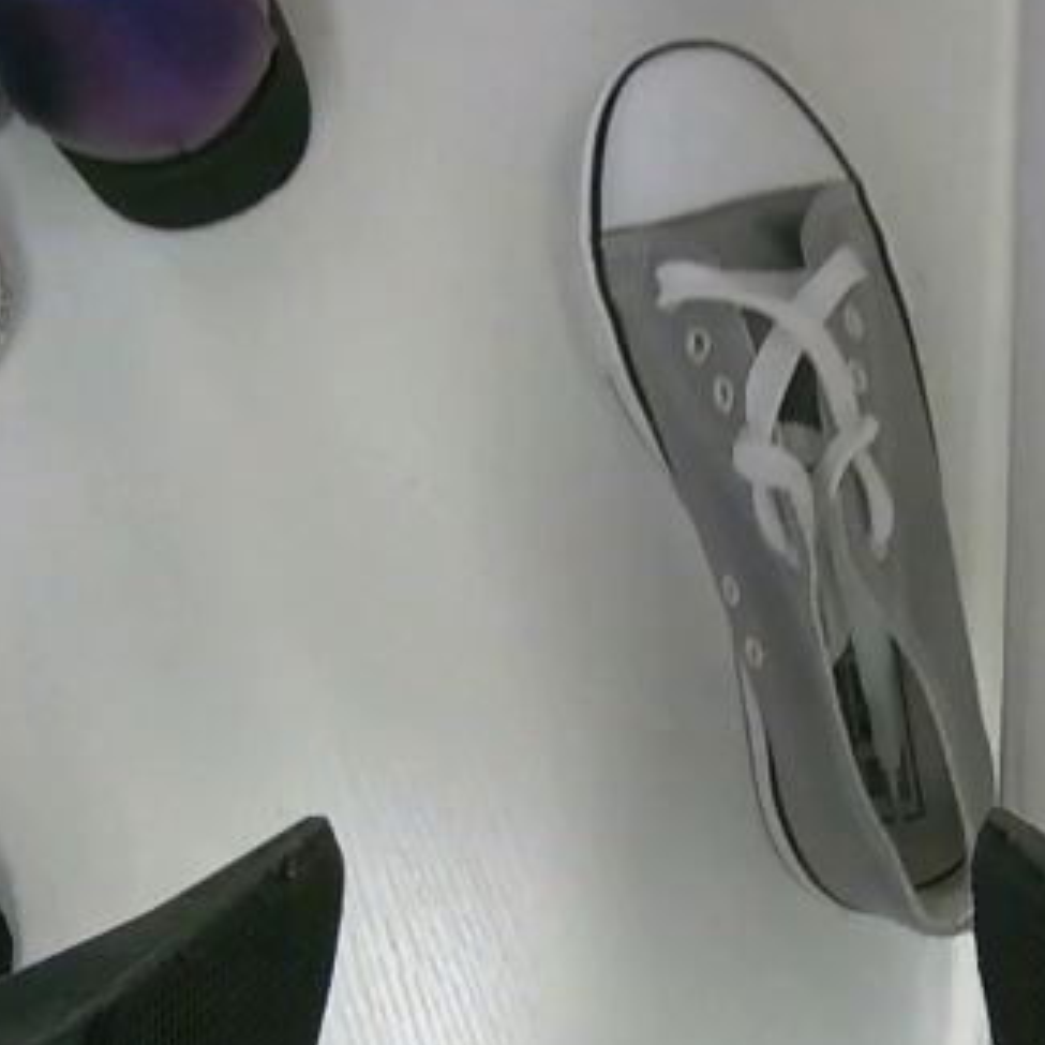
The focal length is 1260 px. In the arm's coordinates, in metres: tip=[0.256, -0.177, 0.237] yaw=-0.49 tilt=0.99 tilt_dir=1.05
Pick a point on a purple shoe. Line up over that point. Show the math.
Purple shoe: at (133, 20)
Spot straight below the gripper: (620, 829)
Gap right in the image ≈ -0.116 m
Gap up in the image ≈ 0.190 m
Image right, in the arm's axes = (cos(yaw), sin(yaw)) = (cos(-0.49), sin(-0.49)) = (0.882, -0.471)
Image up, in the arm's axes = (-sin(yaw), cos(yaw)) = (0.471, 0.882)
Move = gap right · image right + gap up · image up = -0.116 · (0.882, -0.471) + 0.190 · (0.471, 0.882) = (-0.013, 0.222) m
Target = tip + move = (0.256, -0.177) + (-0.013, 0.222) = (0.243, 0.045) m
Distance to move = √((-0.013)² + 0.222²) = 0.222 m
Lined up already (within 0.02 m)? 0.222 ≥ 0.02, so no
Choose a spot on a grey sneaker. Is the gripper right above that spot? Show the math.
Grey sneaker: at (754, 323)
Spot straight below the gripper: (620, 829)
Gap right in the image ≈ 0.032 m
Gap up in the image ≈ 0.125 m
Image right, in the arm's axes = (cos(yaw), sin(yaw)) = (cos(-0.49), sin(-0.49)) = (0.882, -0.471)
Image up, in the arm's axes = (-sin(yaw), cos(yaw)) = (0.471, 0.882)
Move = gap right · image right + gap up · image up = 0.032 · (0.882, -0.471) + 0.125 · (0.471, 0.882) = (0.087, 0.095) m
Target = tip + move = (0.256, -0.177) + (0.087, 0.095) = (0.343, -0.082) m
Distance to move = √(0.087² + 0.095²) = 0.129 m
Lined up (within 0.02 m)? 0.129 ≥ 0.02, so no
